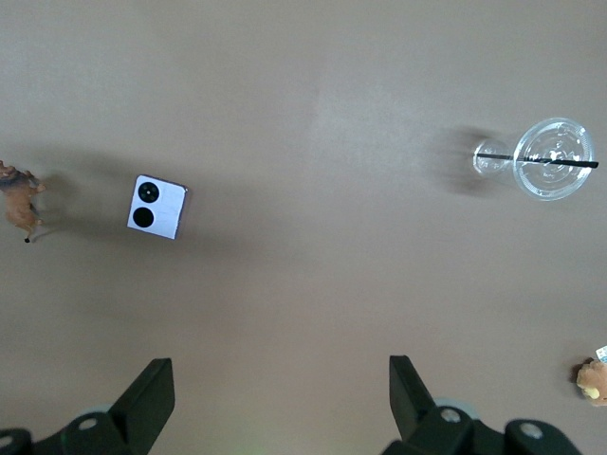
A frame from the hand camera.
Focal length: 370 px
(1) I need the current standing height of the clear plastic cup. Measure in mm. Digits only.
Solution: 173
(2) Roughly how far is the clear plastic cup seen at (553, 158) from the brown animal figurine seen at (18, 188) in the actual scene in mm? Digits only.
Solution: 727
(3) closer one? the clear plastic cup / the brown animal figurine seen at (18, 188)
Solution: clear plastic cup
